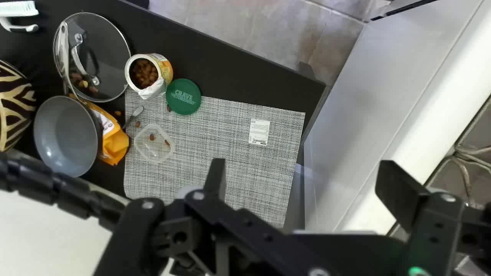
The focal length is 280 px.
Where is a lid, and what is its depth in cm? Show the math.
Position in the image: (183, 95)
Edges: (183, 78), (183, 114)
Size in pixels = 114 - 78 = 36 px
True size ≈ 8.6 cm
Depth = focal length * true size / size in pixels = 280 * 8.6 / 36 = 66.9 cm
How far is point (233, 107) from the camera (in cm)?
67.2
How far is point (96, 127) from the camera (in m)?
0.662
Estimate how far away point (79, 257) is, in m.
0.714
